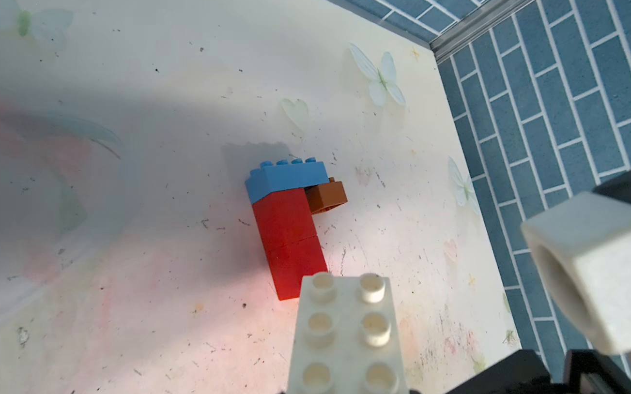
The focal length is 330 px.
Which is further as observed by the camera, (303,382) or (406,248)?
(406,248)

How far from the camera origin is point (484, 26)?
1.939 feet

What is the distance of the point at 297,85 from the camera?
13.47 inches

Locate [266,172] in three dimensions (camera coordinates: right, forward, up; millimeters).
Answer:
(-35, 249, 16)

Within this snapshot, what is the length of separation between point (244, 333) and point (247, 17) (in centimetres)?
26.6

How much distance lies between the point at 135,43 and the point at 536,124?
0.609 metres

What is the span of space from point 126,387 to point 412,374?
0.886ft

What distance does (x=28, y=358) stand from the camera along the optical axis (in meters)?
0.171

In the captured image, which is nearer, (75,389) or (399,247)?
(75,389)

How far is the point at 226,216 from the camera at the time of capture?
0.836ft

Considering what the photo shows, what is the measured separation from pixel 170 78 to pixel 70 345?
0.570ft

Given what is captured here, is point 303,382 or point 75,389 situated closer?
point 303,382

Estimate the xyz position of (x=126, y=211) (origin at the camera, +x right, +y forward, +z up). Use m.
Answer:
(-0.115, 0.215, -0.009)

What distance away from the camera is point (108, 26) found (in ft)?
0.791

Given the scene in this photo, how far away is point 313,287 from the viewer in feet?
0.331

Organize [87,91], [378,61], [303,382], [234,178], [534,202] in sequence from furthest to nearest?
[534,202] > [378,61] > [234,178] > [87,91] > [303,382]

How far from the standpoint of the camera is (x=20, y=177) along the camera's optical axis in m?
0.189

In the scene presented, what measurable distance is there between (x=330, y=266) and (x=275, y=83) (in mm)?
172

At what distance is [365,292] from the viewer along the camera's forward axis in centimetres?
9.9

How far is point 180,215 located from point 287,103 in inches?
5.91

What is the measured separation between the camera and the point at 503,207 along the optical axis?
0.609 metres

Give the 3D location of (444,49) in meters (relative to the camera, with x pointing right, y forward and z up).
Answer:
(0.261, 0.643, 0.276)

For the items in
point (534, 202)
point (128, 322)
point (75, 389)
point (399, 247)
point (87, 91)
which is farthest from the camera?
point (534, 202)
